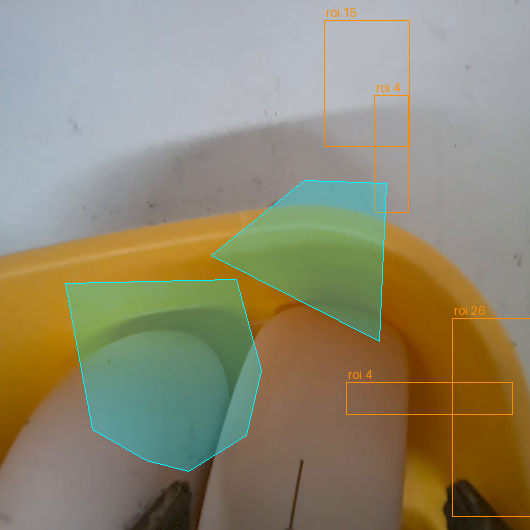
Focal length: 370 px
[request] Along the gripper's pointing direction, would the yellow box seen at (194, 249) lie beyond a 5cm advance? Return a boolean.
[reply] False
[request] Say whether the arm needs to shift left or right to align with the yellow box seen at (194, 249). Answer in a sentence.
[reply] The answer is left.
